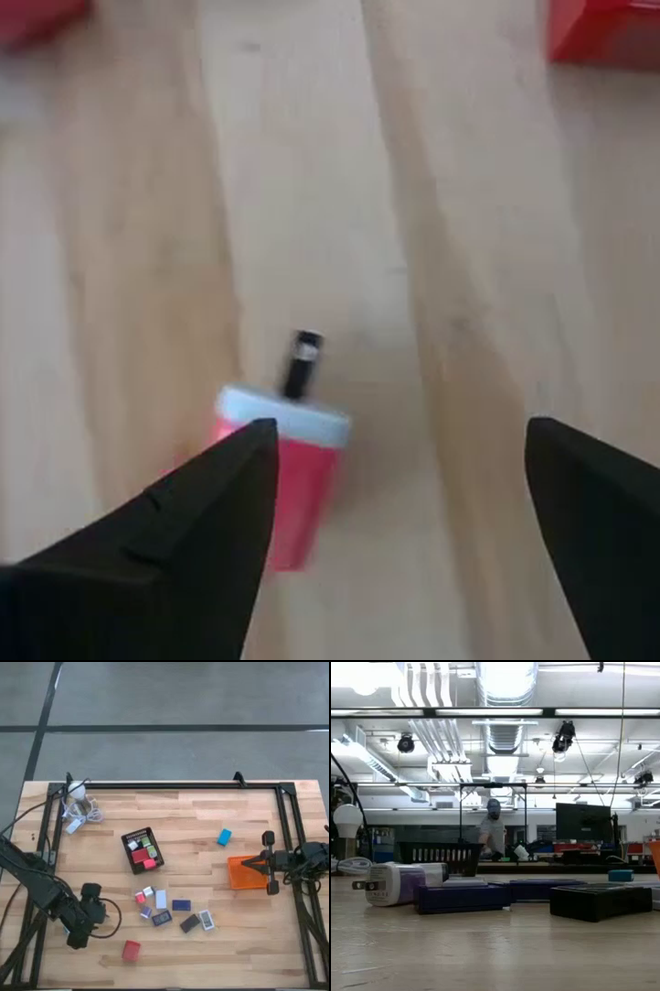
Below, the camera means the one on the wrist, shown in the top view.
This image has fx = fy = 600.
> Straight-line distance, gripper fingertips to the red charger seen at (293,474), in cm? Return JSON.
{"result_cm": 2.7}
